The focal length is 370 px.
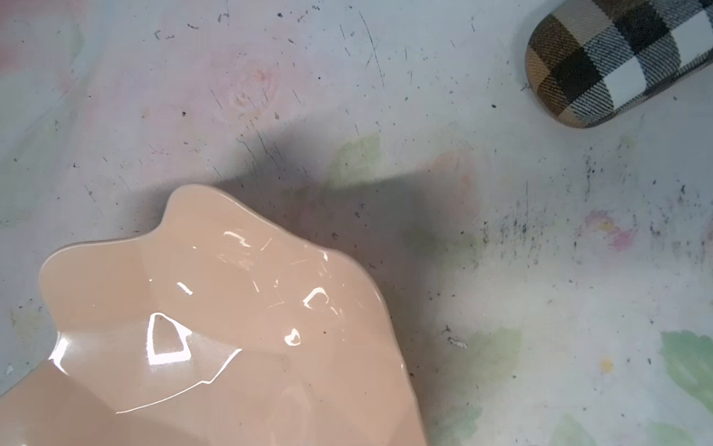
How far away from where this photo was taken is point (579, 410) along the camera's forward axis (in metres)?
0.19

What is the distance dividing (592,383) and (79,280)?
0.29 metres

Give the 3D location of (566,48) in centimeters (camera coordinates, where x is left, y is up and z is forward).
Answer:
(-10.6, 8.1, 17.9)

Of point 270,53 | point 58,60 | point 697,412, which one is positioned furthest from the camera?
point 58,60

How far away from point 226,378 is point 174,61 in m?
0.22

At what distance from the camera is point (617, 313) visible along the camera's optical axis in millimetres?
185

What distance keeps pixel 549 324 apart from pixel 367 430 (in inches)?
4.76

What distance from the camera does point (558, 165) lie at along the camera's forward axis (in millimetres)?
205

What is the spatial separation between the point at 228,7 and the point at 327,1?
0.08 m

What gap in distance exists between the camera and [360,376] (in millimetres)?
216

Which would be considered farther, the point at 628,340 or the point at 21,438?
the point at 21,438

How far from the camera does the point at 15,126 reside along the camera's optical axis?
0.35 m

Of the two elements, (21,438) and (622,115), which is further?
(21,438)

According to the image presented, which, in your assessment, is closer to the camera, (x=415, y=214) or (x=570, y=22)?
(x=570, y=22)

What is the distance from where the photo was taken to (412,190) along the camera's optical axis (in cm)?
23.3

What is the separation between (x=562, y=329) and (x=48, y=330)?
0.37 metres

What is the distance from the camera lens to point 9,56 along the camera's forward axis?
0.36 m

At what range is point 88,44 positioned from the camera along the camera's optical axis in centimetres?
33.6

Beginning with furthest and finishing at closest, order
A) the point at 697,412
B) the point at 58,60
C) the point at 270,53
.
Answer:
1. the point at 58,60
2. the point at 270,53
3. the point at 697,412

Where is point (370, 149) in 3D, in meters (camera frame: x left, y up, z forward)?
(-0.011, 0.043, 0.245)

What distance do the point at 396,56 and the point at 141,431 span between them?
0.28 meters

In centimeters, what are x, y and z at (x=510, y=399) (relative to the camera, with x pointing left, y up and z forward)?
(-8.9, -9.5, 19.8)

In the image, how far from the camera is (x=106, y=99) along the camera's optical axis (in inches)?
12.75
